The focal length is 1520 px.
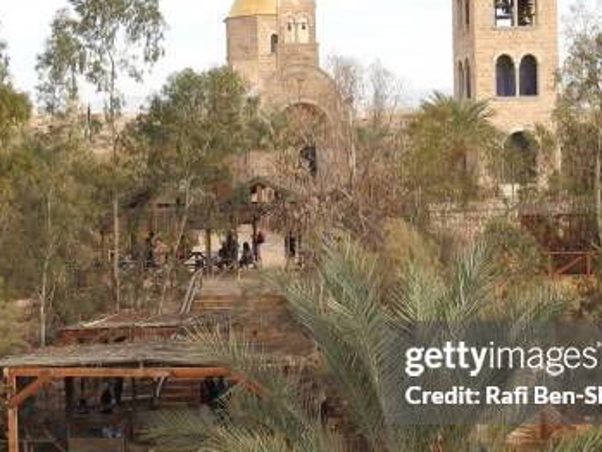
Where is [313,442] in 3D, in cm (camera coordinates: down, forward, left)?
(170, 1193, -9)

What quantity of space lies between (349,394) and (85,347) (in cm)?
1240

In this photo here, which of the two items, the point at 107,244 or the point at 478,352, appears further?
the point at 107,244

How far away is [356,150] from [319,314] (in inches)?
825

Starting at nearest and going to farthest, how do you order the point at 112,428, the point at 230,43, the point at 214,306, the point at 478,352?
the point at 478,352 < the point at 112,428 < the point at 214,306 < the point at 230,43

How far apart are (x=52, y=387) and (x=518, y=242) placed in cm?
956

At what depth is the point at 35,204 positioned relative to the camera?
31263 millimetres

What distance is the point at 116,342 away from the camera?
85.4 ft

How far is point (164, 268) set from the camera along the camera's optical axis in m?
34.4

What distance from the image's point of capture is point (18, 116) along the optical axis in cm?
2947

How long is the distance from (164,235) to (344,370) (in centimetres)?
2326

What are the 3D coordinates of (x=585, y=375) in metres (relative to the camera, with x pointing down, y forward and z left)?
(2.63, 26.90, -5.02)

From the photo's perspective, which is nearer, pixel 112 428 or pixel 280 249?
pixel 112 428

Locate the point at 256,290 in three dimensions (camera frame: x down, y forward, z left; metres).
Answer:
(1.24, 29.12, 0.86)

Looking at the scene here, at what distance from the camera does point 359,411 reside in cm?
1190

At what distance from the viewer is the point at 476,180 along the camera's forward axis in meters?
36.8

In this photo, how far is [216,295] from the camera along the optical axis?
3198cm

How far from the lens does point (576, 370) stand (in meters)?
26.5

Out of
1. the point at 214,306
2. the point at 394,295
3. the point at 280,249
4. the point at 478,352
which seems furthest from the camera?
the point at 280,249

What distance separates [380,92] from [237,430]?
24.8m

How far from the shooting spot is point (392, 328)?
12.1m

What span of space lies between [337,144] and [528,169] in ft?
32.3

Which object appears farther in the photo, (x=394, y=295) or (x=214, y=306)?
(x=214, y=306)
